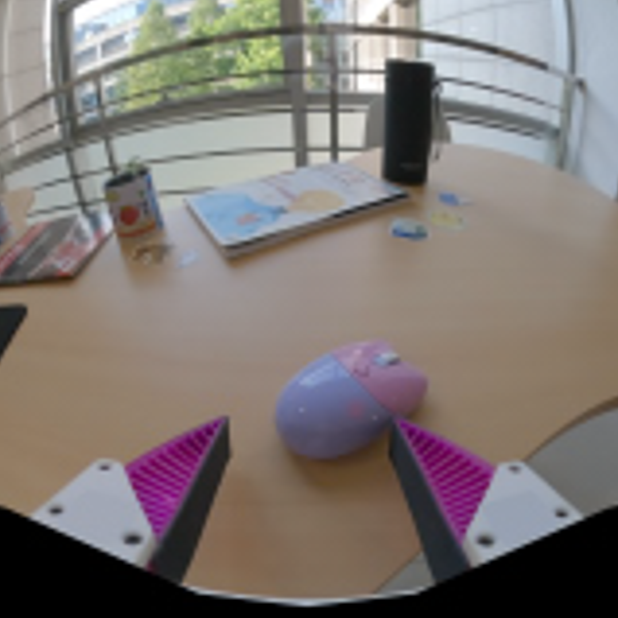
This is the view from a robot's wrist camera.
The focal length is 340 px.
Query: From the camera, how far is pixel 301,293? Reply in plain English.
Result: That's 315 millimeters.
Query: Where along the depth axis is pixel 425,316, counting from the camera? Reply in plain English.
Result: It's about 286 millimeters away.
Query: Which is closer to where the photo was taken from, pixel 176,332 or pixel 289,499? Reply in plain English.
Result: It looks like pixel 289,499 is nearer.
